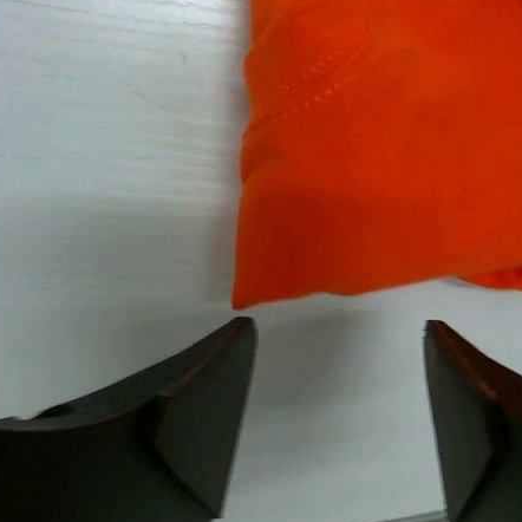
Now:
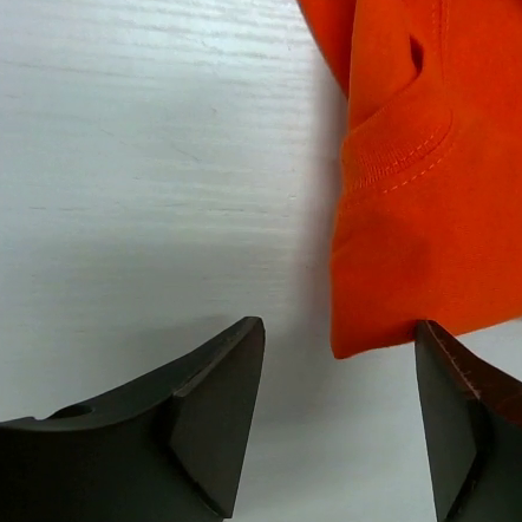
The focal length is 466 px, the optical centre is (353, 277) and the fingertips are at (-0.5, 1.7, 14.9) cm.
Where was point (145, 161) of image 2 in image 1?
[110, 108]
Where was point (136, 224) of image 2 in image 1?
[101, 178]
